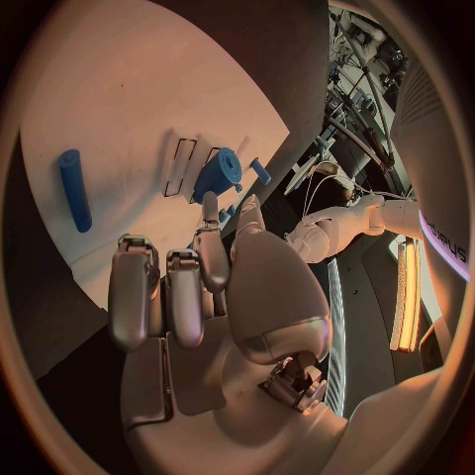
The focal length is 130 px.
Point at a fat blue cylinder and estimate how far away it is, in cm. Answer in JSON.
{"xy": [223, 170], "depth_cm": 11.4}
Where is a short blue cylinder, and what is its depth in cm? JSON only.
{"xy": [256, 165], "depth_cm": 22.5}
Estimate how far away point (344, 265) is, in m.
2.086
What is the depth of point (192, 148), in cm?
10.6
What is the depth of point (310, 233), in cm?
30.5
